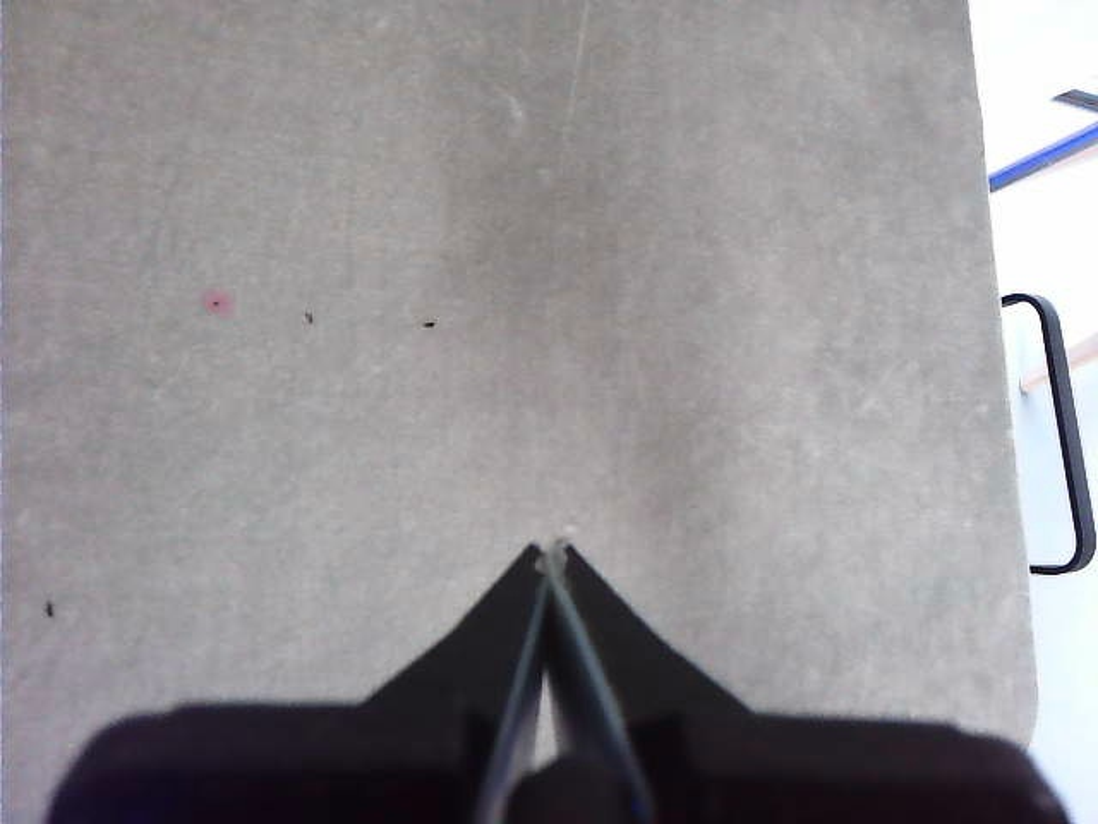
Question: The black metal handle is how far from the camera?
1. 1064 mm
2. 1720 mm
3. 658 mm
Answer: 1. 1064 mm

